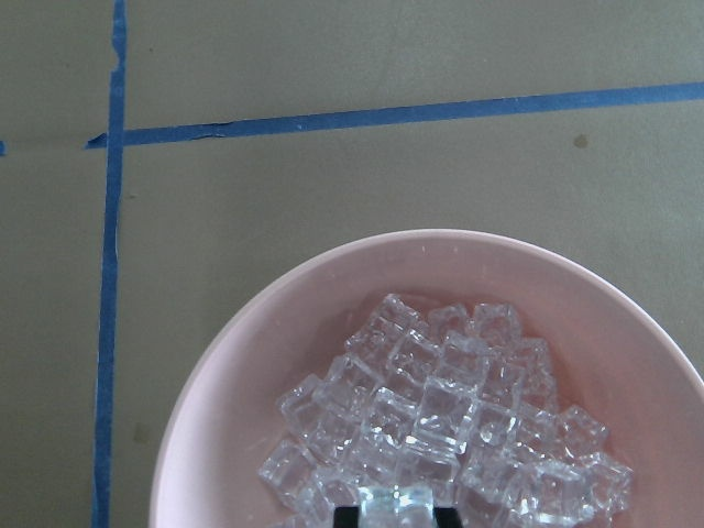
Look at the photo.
Q: Distance of the spot at [455, 64] from the lens? Measure in meters.
A: Close to 0.306 m.
Q: Depth reading at the spot at [504, 466]? Measure in meters.
A: Maybe 0.220 m.
Q: Guess how far the spot at [240, 158] is from the lens. Measure in meters.
A: About 0.306 m from the camera.
Q: So how far away from us is the spot at [95, 254] in this picture? Measure in meters.
A: Its depth is about 0.302 m.
Q: From where this photo was taken, how far away is the spot at [208, 404]? Measure in meters.
A: Approximately 0.197 m.
